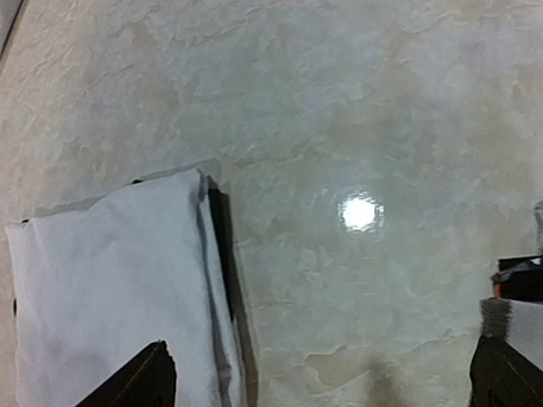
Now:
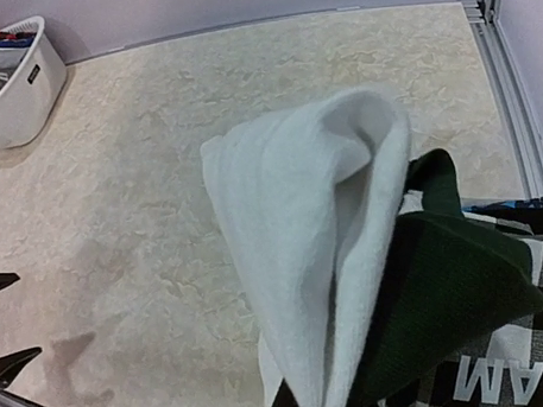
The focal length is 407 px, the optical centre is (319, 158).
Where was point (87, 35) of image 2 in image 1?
out of view
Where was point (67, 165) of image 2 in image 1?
[24, 119]
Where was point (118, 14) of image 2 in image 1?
out of view
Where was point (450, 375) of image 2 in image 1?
out of view
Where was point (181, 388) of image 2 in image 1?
out of view
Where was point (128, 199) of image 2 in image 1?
[106, 174]
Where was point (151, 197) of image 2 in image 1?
[139, 171]
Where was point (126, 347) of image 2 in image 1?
out of view
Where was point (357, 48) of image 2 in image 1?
out of view
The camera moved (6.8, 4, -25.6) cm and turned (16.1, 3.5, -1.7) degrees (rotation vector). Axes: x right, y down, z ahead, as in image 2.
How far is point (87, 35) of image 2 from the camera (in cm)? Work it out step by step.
Match in image 1: out of view, so can't triangulate
Depth ≈ 77.8 cm
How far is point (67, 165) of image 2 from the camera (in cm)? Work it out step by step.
Match in image 1: (24, 119)
Lens distortion: too large to triangulate
Depth ≈ 64.3 cm
